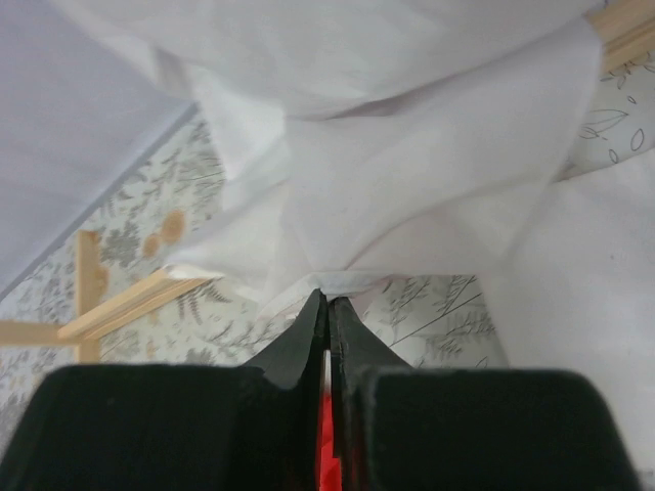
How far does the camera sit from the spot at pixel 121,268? 476 millimetres
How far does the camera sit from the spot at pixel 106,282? 489 millimetres
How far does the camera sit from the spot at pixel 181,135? 463 millimetres
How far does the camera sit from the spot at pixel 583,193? 227 millimetres
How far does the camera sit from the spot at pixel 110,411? 32 millimetres
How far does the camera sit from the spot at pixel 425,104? 195 millimetres
